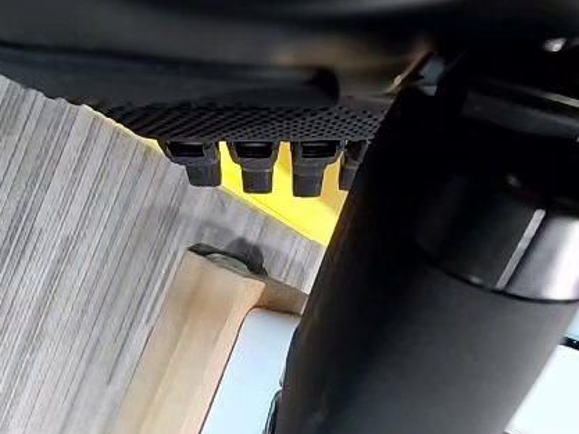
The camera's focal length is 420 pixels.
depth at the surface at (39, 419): 84.3 cm
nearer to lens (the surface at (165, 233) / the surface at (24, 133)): the surface at (24, 133)
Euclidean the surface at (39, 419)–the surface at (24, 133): 57.3 cm
